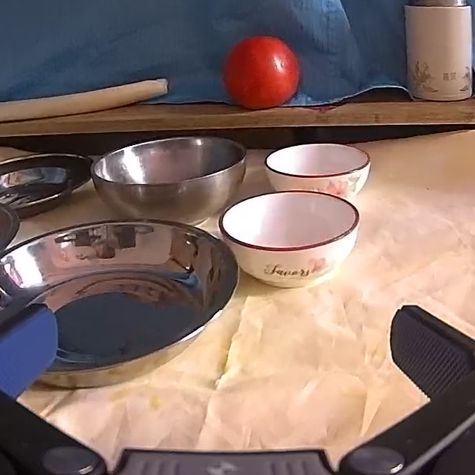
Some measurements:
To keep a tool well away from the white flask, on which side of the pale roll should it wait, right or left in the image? left
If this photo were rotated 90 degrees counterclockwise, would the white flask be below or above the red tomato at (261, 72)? above
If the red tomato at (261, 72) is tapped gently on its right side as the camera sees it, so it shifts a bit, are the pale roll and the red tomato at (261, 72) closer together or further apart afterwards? closer together
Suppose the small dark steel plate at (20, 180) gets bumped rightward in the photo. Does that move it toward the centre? yes
